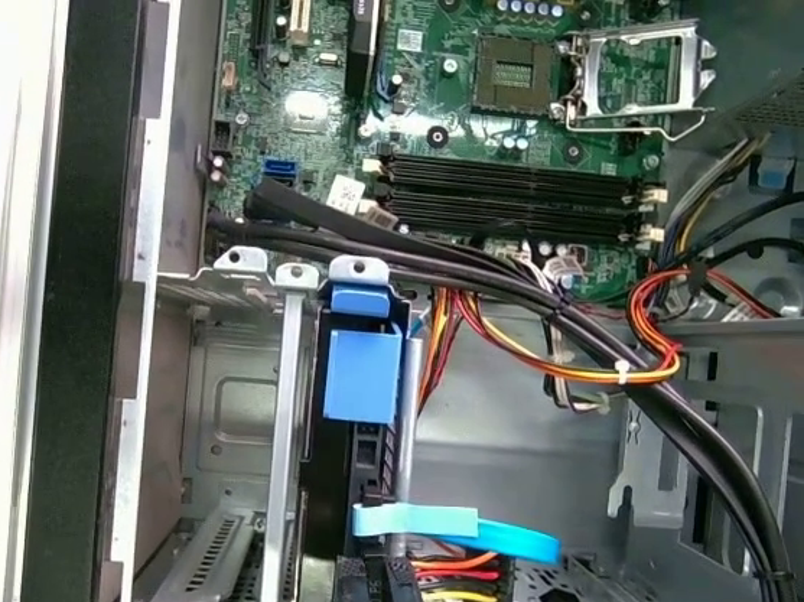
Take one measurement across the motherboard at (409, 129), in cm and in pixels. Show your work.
Actual span ≈ 24.4 cm
Opposite edges: (216, 113), (663, 152)
Span in pixels = √((663 - 216)² + (152 - 113)²) = 449 px
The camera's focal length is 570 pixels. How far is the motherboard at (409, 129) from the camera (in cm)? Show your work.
Distance = focal length × actual span / span in pixels = 570 × 24.4 / 449 = 31.0 cm
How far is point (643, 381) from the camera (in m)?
0.226
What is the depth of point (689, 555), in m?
0.265
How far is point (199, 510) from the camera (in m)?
0.317
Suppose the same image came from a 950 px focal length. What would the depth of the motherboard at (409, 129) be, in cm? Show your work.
Distance = focal length × actual span / span in pixels = 950 × 24.4 / 449 = 51.6 cm
